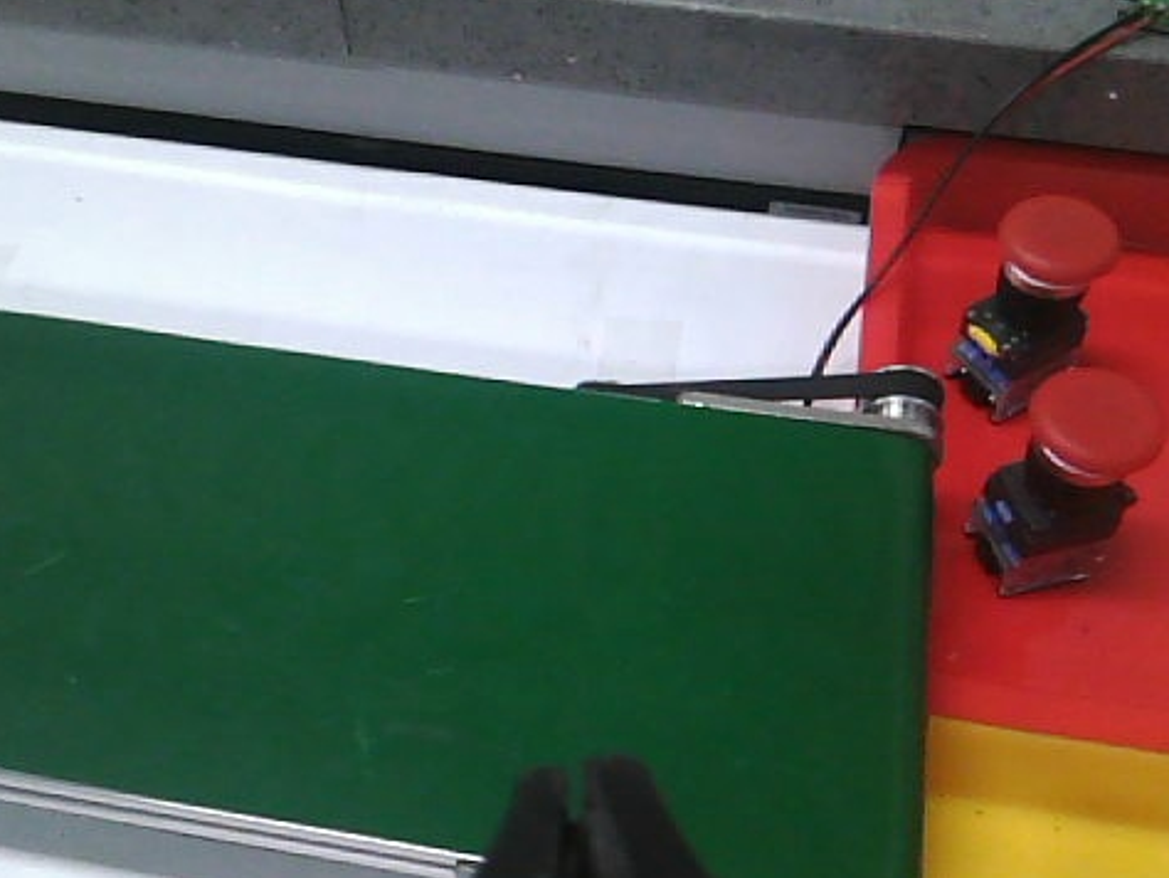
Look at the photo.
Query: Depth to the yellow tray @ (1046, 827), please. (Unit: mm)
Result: 365 millimetres
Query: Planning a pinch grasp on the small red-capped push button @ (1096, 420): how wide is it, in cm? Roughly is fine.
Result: 4 centimetres
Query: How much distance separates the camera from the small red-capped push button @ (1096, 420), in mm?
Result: 354 millimetres
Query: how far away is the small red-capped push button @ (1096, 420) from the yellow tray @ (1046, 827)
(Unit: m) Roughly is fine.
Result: 0.12 metres
